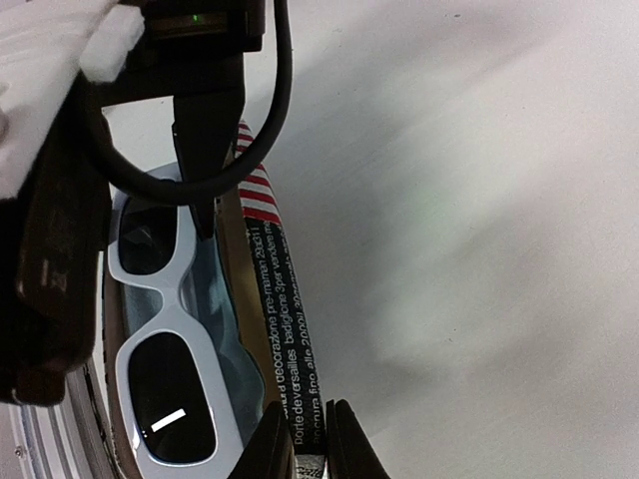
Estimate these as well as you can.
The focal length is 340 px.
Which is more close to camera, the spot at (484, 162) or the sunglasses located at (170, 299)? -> The sunglasses located at (170, 299).
